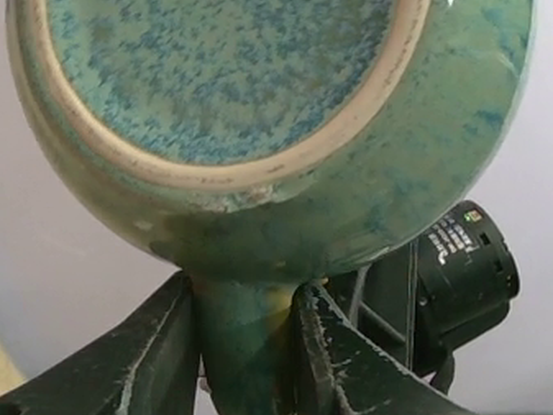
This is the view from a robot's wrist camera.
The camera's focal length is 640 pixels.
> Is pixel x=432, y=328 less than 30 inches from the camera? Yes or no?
Yes
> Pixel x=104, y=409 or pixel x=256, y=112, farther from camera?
Pixel x=256, y=112
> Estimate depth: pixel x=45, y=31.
4.2 inches
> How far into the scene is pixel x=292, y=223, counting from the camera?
3.9 inches
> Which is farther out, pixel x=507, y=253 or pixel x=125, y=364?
Pixel x=507, y=253
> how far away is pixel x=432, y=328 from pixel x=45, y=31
9.9 inches
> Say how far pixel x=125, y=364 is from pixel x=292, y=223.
1.3 inches
